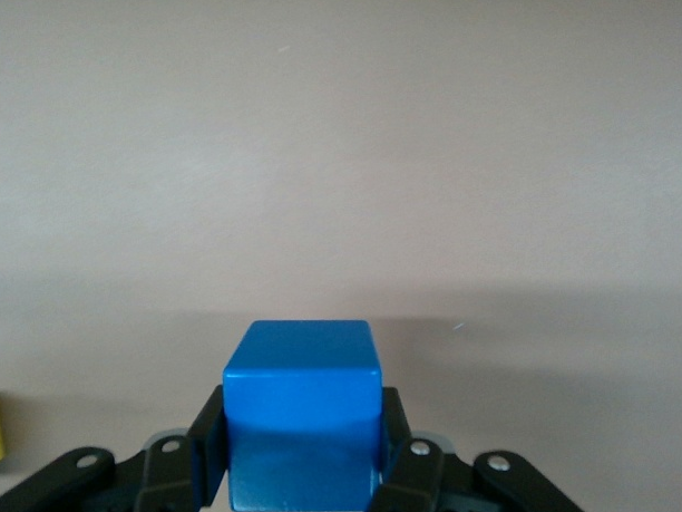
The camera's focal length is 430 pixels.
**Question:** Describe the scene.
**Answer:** A black two-fingered gripper with visible screws holds a smooth blue block at the bottom of the view. Behind it is a plain greyish surface with soft shadows and faint reflections. A bit of something yellow shows at the left edge.

**Question:** Which one's nearer, the cube near column 302, row 432 or the spot at column 95, row 94?
**Answer:** cube near column 302, row 432

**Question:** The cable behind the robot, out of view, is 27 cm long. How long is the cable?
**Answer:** The cable is 27 cm long.

**Question:** How distant is the spot at column 113, row 230 from the spot at column 513, row 93 in inches? Digits only.
**Answer:** 11.1

**Question:** Judging from the image, how far is the cube near column 302, row 432 from the spot at column 631, row 83 in inches? Digits only.
**Answer:** 11.1

**Question:** what is distance between the spot at column 273, row 73 and the spot at column 95, row 94
(in inches) Digits only.
**Answer:** 4.9

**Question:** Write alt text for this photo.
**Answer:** A black robotic gripper holds a blue block over a plain, pale surface.

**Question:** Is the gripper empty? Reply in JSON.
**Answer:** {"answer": "no"}

